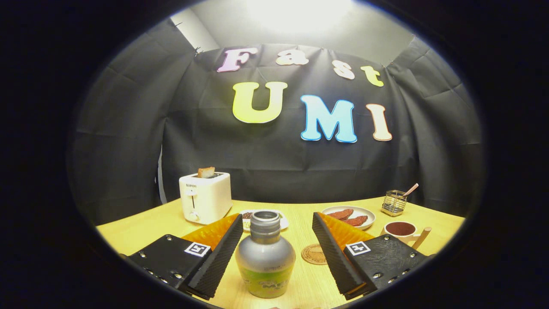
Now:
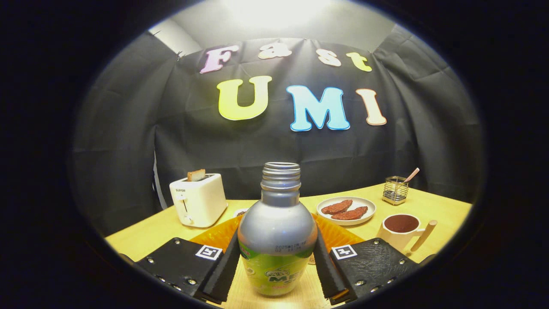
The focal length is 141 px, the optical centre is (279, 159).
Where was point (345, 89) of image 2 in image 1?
[355, 103]
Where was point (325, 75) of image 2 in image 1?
[339, 87]
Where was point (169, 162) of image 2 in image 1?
[175, 156]
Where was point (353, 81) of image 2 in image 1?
[364, 95]
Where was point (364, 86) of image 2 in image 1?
[374, 101]
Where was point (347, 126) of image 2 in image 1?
[354, 139]
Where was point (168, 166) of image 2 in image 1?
[174, 160]
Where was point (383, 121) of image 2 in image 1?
[389, 137]
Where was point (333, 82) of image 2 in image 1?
[345, 95]
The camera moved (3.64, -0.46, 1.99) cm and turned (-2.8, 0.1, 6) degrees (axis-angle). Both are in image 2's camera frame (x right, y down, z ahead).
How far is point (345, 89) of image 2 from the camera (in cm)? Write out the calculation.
In image 1: (355, 103)
Lens distortion: too large to triangulate
Depth by eye ≈ 67.0 cm
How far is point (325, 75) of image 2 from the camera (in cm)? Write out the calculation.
In image 1: (339, 87)
Lens distortion: too large to triangulate
Depth by eye ≈ 66.5 cm
